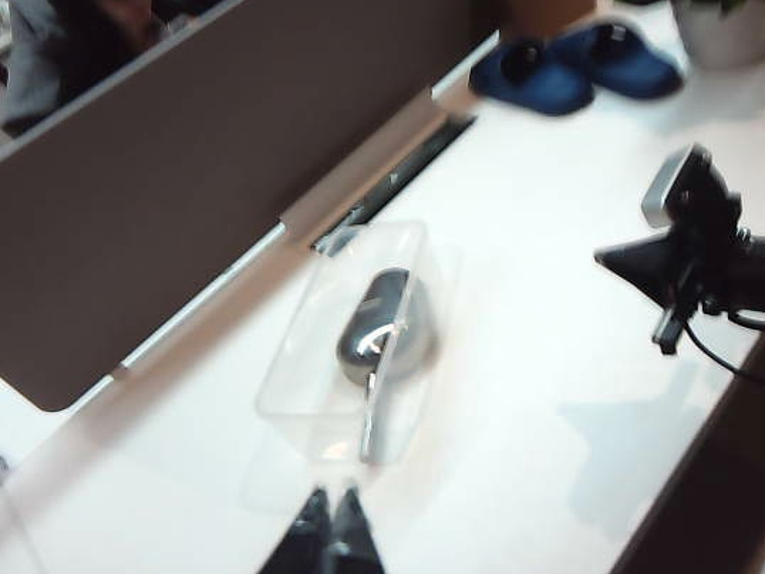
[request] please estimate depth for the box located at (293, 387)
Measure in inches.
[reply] 31 in or so.
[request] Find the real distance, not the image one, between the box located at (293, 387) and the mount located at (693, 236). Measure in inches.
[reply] roughly 19 in
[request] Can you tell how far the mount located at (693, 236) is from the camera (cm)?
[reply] 51 cm from the camera.
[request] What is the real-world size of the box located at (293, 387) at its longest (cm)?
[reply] 33 cm or so.
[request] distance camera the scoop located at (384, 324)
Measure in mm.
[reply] Close to 755 mm.
